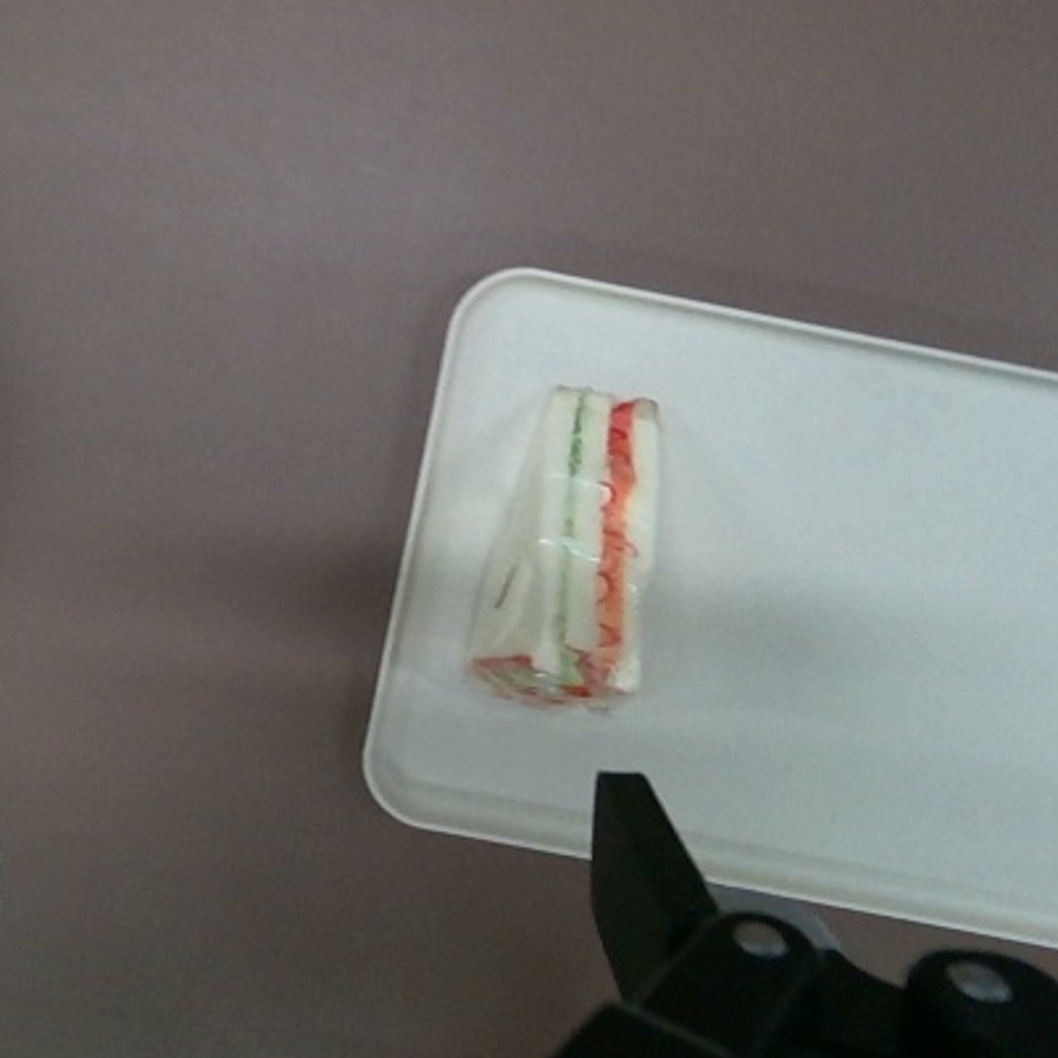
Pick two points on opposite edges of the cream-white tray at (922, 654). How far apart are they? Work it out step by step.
True size ≈ 26.6 cm
Opposite edges: (754, 887), (863, 337)
Size in the image = √((863 - 754)² + (887 - 337)²) = 561 px
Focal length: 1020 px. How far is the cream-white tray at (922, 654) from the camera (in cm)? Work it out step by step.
Depth = focal length × true size / size in the image = 1020 × 26.6 / 561 = 48.4 cm
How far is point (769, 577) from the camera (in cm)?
47.4
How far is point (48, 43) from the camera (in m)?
0.458
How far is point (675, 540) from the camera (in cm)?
47.4
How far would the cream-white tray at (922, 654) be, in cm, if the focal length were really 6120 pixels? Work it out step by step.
Depth = focal length × true size / size in the image = 6120 × 26.6 / 561 = 290.2 cm
